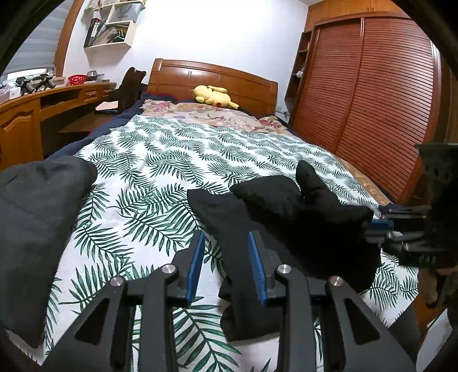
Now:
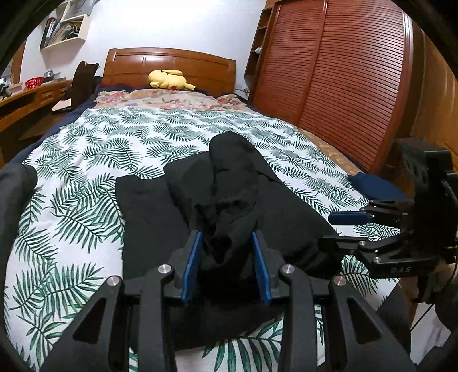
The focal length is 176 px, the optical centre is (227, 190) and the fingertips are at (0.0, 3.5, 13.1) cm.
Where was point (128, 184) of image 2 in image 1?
[200, 197]
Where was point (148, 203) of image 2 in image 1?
[223, 216]
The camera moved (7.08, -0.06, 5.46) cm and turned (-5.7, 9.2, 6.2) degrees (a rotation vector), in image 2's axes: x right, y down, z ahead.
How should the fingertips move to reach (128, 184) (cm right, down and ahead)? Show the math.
Match in image 1: (200, 197)
Lens distortion: too large to triangulate
Depth ≈ 27.8 cm
Right of the camera ≈ -17.5 cm
Down from the camera ≈ -1.0 cm
From the fingertips = (right, down, depth) − fingertips = (-17.5, -1.0, 27.8) − (0.0, 3.5, 13.1) = (-17.5, -4.5, 14.7) cm
Between the fingers? no
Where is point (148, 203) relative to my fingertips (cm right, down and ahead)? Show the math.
Match in image 1: (223, 216)
Lens distortion: too large to triangulate
Depth ≈ 24.3 cm
Right of the camera ≈ -11.8 cm
Down from the camera ≈ 1.8 cm
From the fingertips = (right, down, depth) − fingertips = (-11.8, 1.8, 24.3) − (0.0, 3.5, 13.1) = (-11.8, -1.7, 11.2) cm
Between the fingers? no
